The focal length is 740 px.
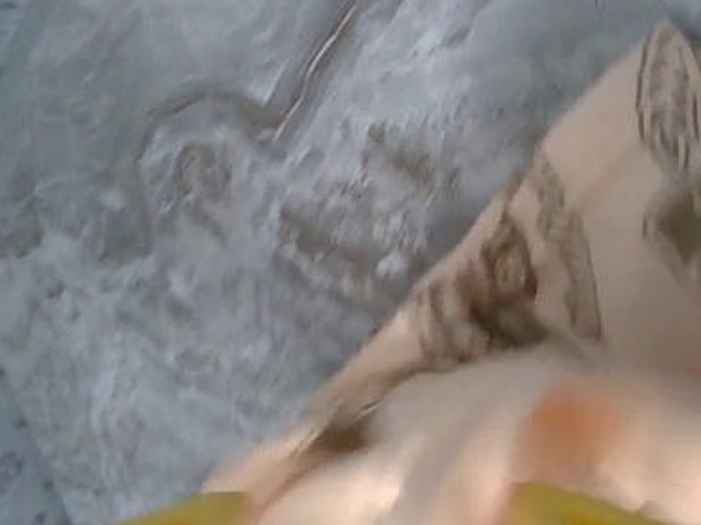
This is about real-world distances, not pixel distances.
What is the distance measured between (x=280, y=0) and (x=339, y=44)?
3.3cm

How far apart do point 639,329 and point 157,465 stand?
14.25 inches

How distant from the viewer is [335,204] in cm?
28.0

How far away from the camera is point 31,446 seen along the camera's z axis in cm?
71.0

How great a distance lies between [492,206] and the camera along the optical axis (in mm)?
226

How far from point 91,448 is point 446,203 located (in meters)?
0.426

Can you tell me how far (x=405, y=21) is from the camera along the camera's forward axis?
230 millimetres

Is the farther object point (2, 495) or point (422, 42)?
point (2, 495)

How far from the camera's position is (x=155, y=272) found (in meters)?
0.401

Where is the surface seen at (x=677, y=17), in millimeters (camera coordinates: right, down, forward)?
(78, -58, 172)

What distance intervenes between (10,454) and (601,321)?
2.117 feet

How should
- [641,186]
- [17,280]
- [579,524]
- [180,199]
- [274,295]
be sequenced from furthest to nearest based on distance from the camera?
1. [17,280]
2. [180,199]
3. [274,295]
4. [641,186]
5. [579,524]

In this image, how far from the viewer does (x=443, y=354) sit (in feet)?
0.778

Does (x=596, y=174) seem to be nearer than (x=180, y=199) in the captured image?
Yes

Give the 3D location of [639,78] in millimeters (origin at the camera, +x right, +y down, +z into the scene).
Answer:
(73, -46, 182)

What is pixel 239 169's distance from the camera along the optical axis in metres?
0.318

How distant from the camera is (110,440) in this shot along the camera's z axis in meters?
0.529

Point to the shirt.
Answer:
(596, 414)
